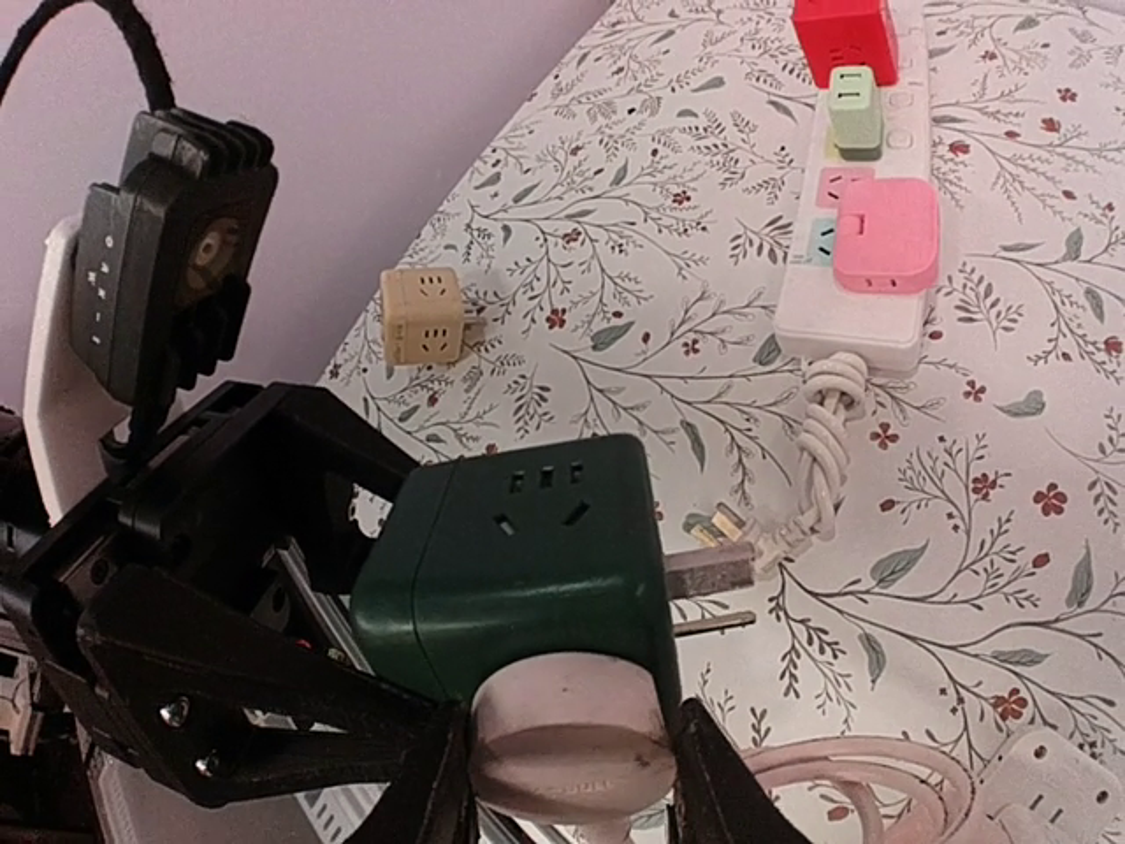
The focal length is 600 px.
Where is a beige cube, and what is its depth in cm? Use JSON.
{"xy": [422, 315], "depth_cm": 41.1}
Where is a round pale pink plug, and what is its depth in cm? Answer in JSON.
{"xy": [570, 748], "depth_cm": 8.1}
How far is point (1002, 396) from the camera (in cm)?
24.6
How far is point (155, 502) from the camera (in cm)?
11.1
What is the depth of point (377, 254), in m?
0.608
